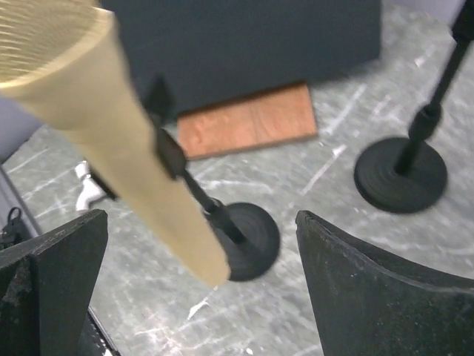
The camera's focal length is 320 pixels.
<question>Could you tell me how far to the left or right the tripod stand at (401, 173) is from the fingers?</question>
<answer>Roughly 24.7 centimetres to the right.</answer>
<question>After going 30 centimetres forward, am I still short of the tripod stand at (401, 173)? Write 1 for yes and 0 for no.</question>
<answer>0</answer>
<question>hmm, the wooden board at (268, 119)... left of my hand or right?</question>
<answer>For the wooden board at (268, 119), it's right.</answer>
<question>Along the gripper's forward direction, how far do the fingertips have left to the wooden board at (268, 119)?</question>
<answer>Something like 31.5 centimetres.</answer>
